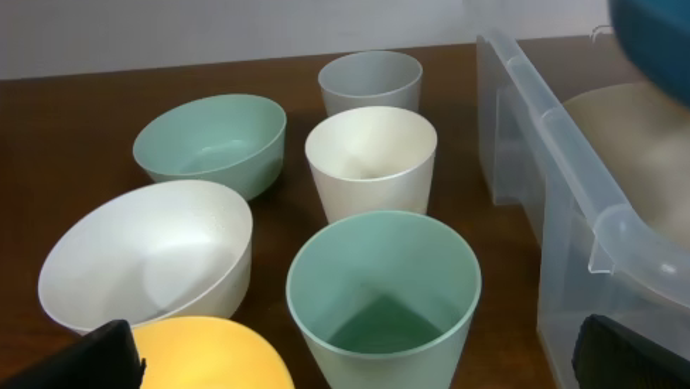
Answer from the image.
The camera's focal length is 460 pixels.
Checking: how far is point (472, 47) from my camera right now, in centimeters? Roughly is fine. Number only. 56
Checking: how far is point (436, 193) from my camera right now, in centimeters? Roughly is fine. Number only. 35
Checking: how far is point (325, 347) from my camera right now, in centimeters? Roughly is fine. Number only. 17
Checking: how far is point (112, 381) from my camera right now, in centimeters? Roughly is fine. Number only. 9
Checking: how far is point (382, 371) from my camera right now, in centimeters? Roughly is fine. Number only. 17
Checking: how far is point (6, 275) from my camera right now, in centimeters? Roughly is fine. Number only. 33
